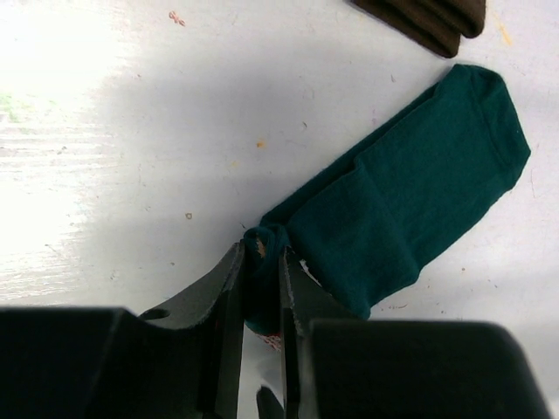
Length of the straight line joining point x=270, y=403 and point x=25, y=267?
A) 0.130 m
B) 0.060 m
A
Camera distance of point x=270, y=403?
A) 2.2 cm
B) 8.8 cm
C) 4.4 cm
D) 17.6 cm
D
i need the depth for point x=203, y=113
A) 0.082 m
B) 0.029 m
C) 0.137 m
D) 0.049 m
C
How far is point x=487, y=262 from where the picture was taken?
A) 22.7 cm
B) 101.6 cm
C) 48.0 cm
A
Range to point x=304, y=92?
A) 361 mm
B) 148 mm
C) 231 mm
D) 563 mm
B
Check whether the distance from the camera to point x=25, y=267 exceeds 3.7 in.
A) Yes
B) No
A
